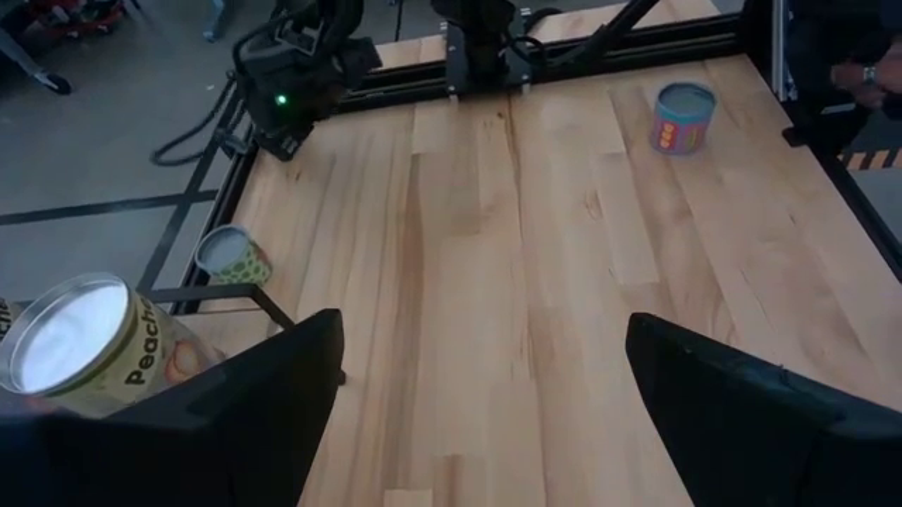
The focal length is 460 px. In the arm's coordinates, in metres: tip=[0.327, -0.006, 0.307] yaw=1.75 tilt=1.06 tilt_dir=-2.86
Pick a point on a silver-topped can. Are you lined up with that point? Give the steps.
Silver-topped can: pixel (99, 349)
Going straight down, the gripper lands: below the picture
Error right in the picture ≈ -0.197 m
Error up in the picture ≈ 0.051 m
Picture right, in the arm's axes = (cos(yaw), sin(yaw)) = (cos(1.75), sin(1.75)) = (-0.178, 0.984)
Picture up, in the arm's axes = (-sin(yaw), cos(yaw)) = (-0.984, -0.178)
Move = error right × picture right + error up × picture up = -0.197 × (-0.178, 0.984) + 0.051 × (-0.984, -0.178) = (-0.015, -0.203) m
Goal = tip + move = (0.327, -0.006) + (-0.015, -0.203) = (0.312, -0.209) m
Length of the move = √((-0.015)² + (-0.203)²) = 0.204 m
Lined up (within 0.02 m)? 0.204 ≥ 0.02, so no
